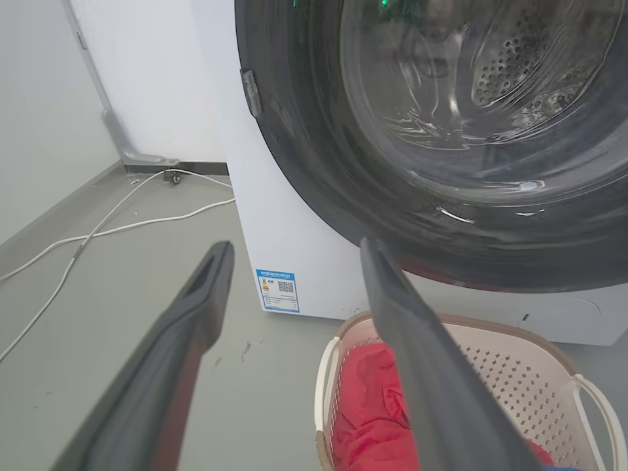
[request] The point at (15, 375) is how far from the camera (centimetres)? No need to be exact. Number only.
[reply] 60
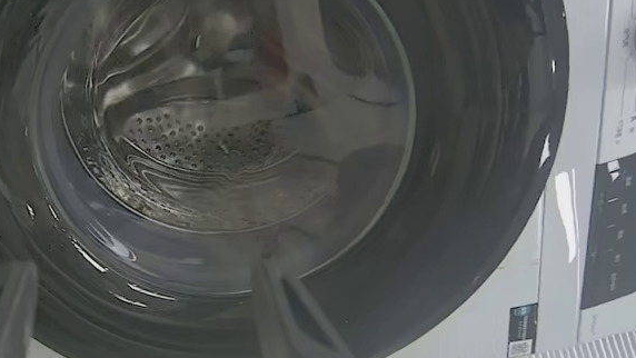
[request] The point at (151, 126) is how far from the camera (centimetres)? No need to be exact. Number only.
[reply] 48
